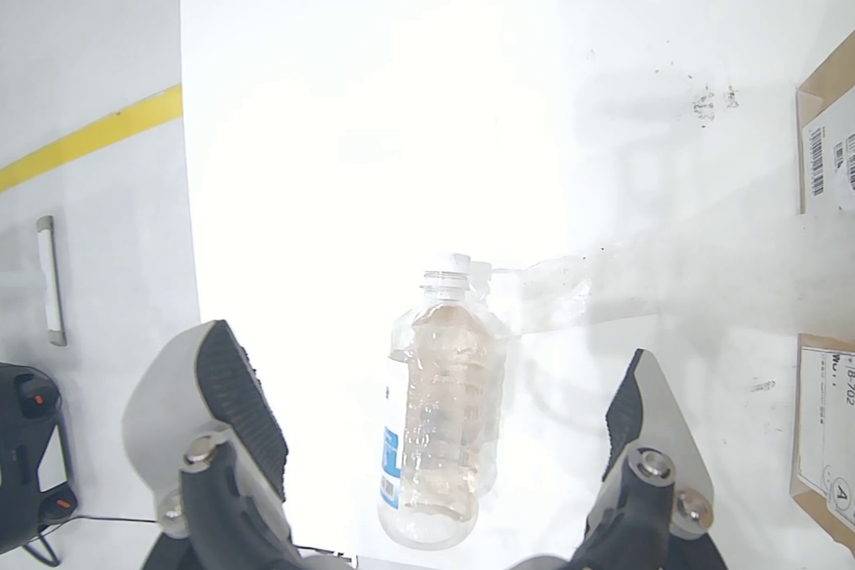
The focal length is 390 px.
Q1. What is the longest dimension of the bottle seen at (440, 344)? No need to be exact. Write numbers in words.
A1. nineteen centimetres

Q2. Find the distance between the bottle seen at (440, 344) and the camera. No need to be exact. Write numbers in words.
A2. twenty-eight centimetres

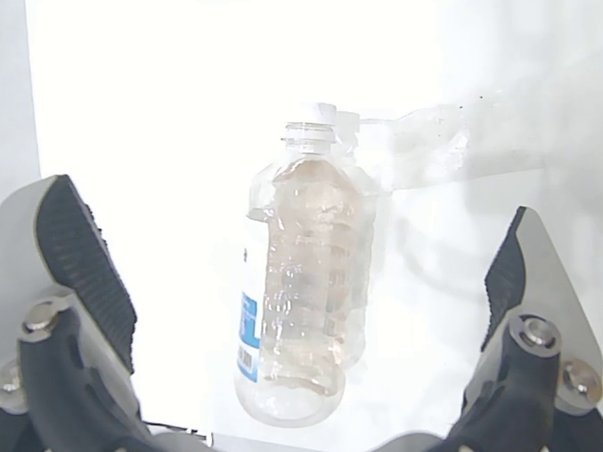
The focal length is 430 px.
Q3. Find the distance between the bottle seen at (304, 205) and the camera. No need to be exact. Write numbers in words.
A3. twenty-eight centimetres

